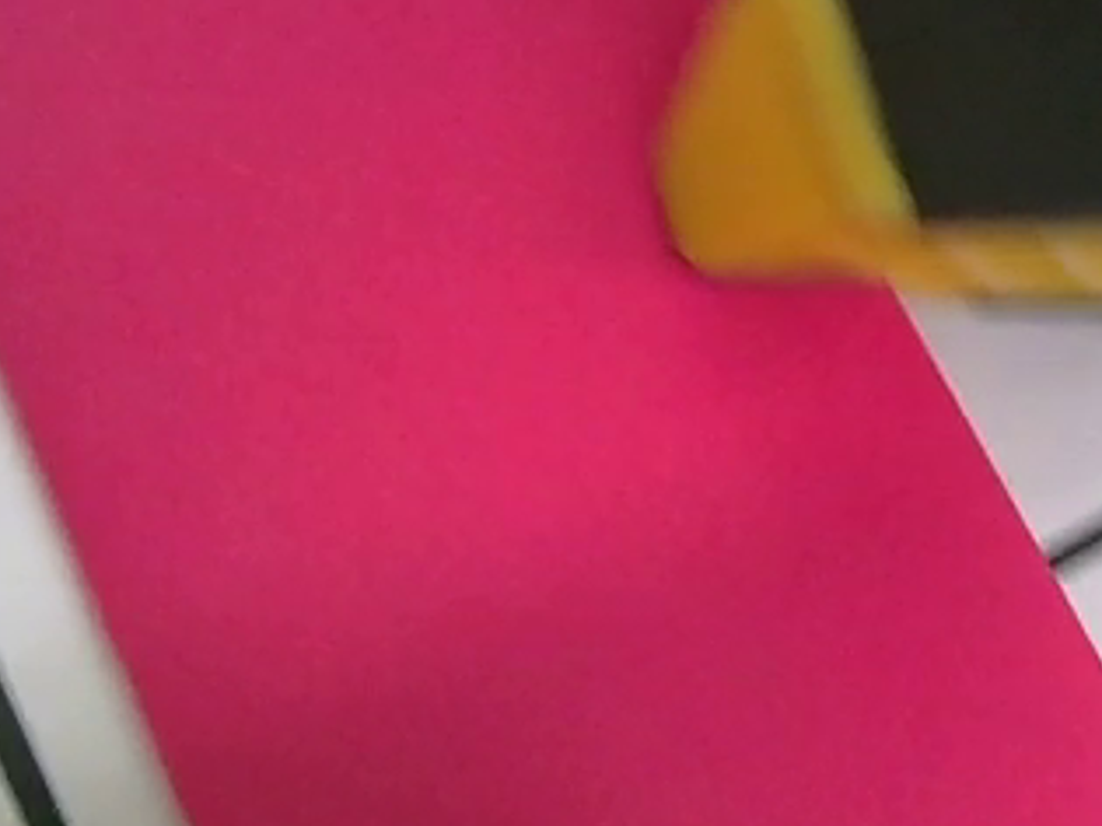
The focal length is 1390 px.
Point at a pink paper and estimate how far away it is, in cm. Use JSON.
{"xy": [582, 610], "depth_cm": 17.1}
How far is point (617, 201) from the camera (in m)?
0.193
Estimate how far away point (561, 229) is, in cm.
18.9
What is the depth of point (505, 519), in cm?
17.2
